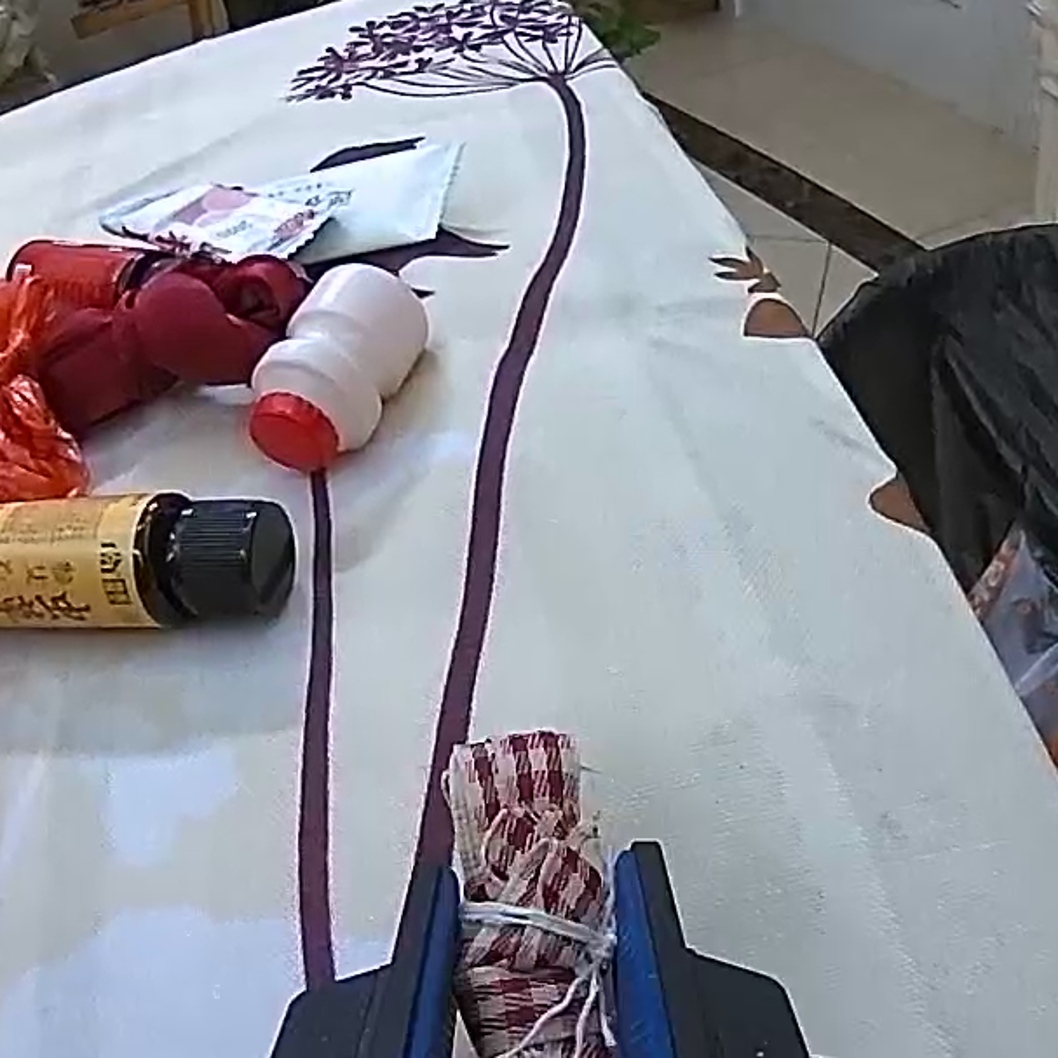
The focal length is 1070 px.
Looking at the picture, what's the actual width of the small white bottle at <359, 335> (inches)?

Roughly 0.9 in.

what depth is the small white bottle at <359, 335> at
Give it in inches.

The depth is 7.7 in.

